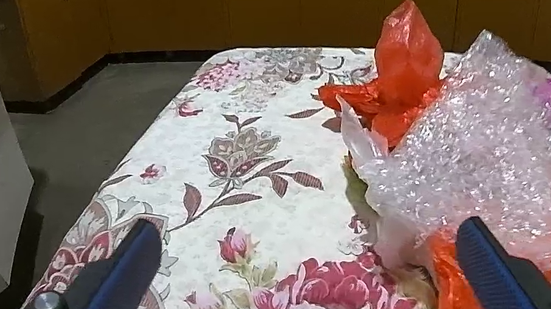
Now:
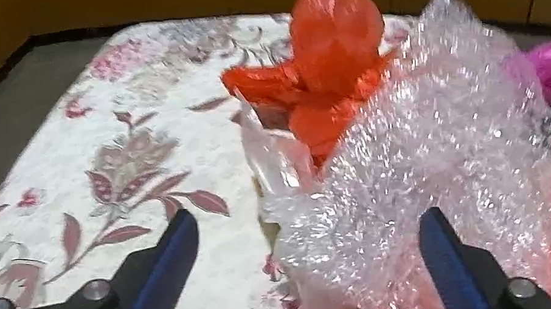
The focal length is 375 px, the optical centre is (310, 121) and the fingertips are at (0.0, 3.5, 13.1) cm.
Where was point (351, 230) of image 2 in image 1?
[418, 176]
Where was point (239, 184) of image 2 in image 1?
[330, 169]
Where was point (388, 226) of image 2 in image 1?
[442, 179]
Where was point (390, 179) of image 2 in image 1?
[444, 151]
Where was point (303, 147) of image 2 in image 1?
[383, 139]
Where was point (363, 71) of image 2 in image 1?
[427, 88]
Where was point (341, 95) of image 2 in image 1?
[411, 105]
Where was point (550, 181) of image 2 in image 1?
out of view
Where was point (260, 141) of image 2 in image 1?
[356, 128]
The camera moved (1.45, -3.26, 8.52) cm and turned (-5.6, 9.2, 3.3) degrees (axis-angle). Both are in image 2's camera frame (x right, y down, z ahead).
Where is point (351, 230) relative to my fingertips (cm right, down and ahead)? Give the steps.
In image 1: (418, 176)
Lens distortion: small
Corrected for the turn = (418, 176) rotated by (5.6, -9.2, -3.3) degrees = (356, 133)
Shift in y = 133 - 230 = -97 px
Pixels from centre = 133 - 121 = 12 px
Depth = (focal length × move down - pixels from centre × move ahead) / shift = (375 × (-3.26) - 12 × 8.52) / (-97) = (-1222.5 - 102.24) / (-97) = -1324.74 / (-97) = 13.7 cm
Right of the camera = (x - centre x) × depth / focal length = (351 - 310) × 13.7 / 375 = 1.5 cm
Down from the camera = (y - centre y) × depth / focal length = (230 - 121) × 13.7 / 375 = 4.0 cm
Offset = (right, down, depth) - fingertips = (1.5, 4.0, 13.7) - (0.0, 3.5, 13.1) = (1.5, 0.5, 0.6) cm
Between the fingers? yes
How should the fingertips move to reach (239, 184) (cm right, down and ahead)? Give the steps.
In image 1: (330, 169)
Lens distortion: small
Corrected for the turn = (330, 169) rotated by (5.6, -9.2, -3.3) degrees = (271, 133)
Shift in y = 133 - 184 = -51 px
Pixels from centre = 133 - 121 = 12 px
Depth = (focal length × move down - pixels from centre × move ahead) / shift = (375 × (-3.26) - 12 × 8.52) / (-51) = (-1222.5 - 102.24) / (-51) = -1324.74 / (-51) = 26.0 cm
Right of the camera ≈ -5.0 cm
Down from the camera ≈ 4.5 cm
Offset = (right, down, depth) - fingertips = (-5.0, 4.5, 26.0) - (0.0, 3.5, 13.1) = (-5.0, 1.0, 12.9) cm
Between the fingers? no
